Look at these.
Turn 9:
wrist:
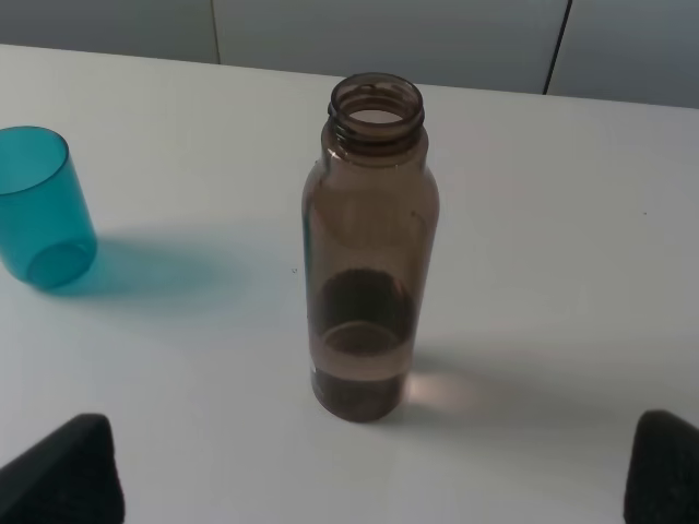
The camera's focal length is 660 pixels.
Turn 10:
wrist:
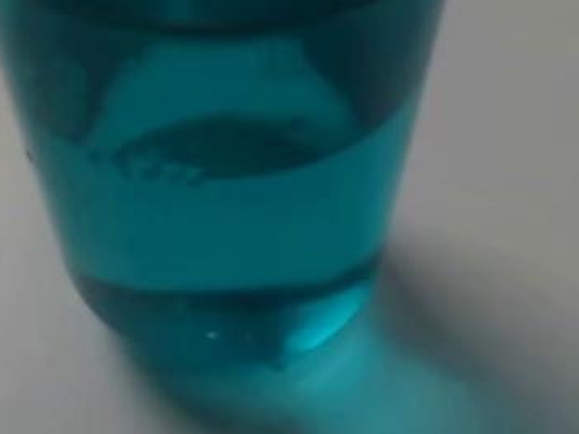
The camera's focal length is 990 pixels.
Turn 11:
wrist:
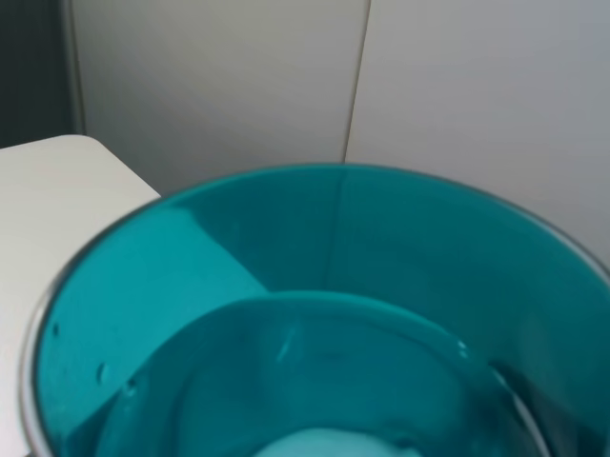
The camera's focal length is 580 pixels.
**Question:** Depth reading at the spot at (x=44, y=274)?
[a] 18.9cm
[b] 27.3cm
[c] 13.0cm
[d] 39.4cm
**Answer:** d

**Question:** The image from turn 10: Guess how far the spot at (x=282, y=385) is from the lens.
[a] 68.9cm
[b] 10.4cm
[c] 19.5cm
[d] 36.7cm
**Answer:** c

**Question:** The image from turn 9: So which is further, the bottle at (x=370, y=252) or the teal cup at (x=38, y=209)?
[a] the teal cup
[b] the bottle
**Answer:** a

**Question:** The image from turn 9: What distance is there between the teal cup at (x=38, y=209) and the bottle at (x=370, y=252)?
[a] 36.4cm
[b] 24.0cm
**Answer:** b

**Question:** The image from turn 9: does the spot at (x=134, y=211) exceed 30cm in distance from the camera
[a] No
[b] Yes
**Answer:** b

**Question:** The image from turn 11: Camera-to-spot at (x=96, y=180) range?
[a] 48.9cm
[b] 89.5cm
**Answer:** a

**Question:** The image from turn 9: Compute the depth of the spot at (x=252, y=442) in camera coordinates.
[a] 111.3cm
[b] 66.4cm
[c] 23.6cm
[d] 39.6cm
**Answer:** d

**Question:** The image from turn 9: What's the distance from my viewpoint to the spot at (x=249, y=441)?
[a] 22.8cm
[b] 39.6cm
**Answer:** b

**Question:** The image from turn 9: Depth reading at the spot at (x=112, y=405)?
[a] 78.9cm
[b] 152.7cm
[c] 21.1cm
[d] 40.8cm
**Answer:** d

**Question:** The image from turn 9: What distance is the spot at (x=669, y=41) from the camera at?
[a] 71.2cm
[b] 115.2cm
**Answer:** a

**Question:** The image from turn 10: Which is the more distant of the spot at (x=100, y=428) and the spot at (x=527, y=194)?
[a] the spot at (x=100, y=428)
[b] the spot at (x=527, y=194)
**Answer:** b

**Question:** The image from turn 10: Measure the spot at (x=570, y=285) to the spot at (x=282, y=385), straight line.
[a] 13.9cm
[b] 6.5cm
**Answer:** b

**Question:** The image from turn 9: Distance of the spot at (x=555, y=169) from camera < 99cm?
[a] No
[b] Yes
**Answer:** b

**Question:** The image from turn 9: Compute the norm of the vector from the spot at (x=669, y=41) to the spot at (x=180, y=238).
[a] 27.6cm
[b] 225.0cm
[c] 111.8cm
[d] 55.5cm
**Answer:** d

